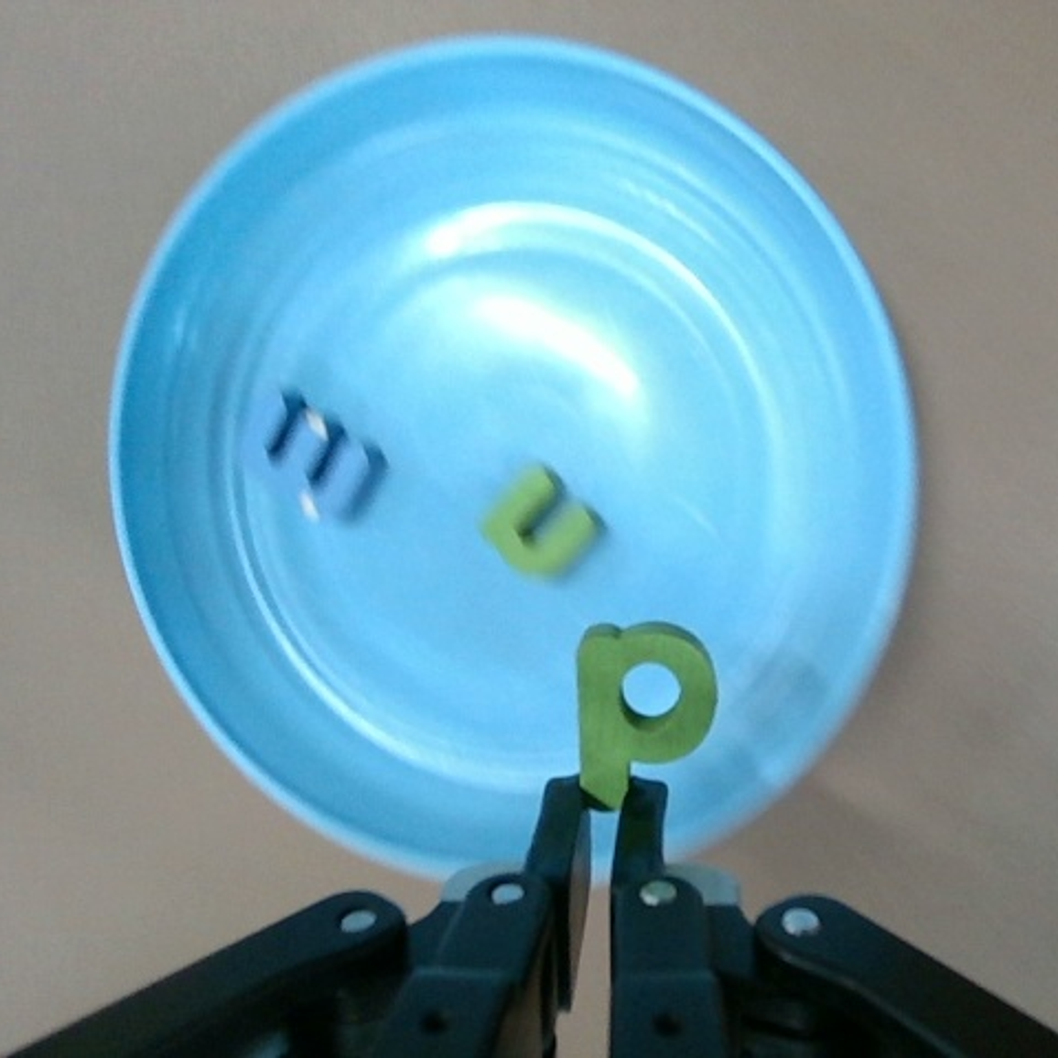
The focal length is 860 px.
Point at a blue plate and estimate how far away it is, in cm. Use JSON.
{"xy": [490, 258], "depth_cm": 21.7}
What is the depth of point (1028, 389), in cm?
20.3
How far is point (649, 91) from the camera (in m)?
0.190
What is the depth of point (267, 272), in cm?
21.8
